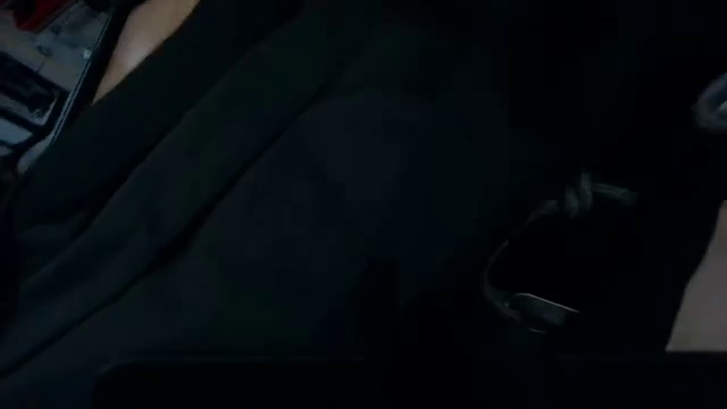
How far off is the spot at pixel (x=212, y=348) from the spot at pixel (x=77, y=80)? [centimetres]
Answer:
About 55 cm, straight-line.
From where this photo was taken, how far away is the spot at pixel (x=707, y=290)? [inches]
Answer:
Around 5 in.
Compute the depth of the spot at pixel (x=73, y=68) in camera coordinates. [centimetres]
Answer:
The depth is 52 cm.
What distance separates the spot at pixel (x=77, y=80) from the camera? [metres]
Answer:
The spot at pixel (x=77, y=80) sits about 0.51 m away.
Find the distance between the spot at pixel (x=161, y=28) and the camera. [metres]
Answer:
Roughly 0.48 m from the viewpoint.
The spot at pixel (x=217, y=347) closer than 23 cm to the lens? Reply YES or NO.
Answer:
YES
